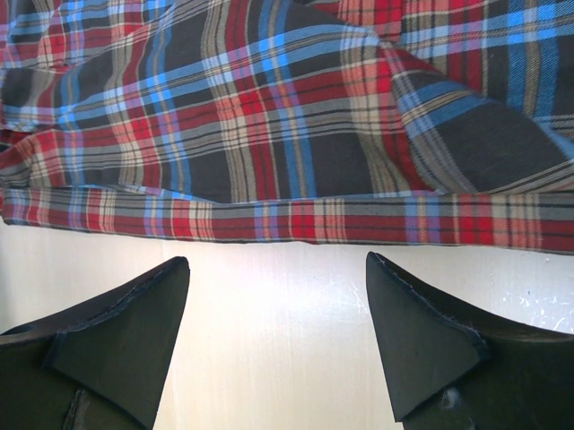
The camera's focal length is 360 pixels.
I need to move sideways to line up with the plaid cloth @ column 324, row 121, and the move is 3 centimeters to the right.
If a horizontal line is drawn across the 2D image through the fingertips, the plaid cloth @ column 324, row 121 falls above it.
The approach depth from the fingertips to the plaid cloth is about 13 centimeters.
